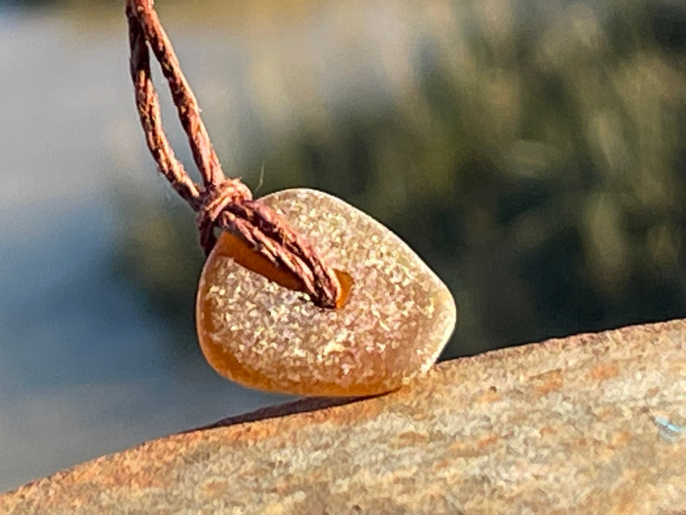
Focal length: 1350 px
Q: Estimate the sea glass pendant's real width, not how big it looks in the image.
A: Roughly 0.7 inches.
Q: What depth would a depth sensor at the camera report for the sea glass pendant?
A: Roughly 3.9 inches.
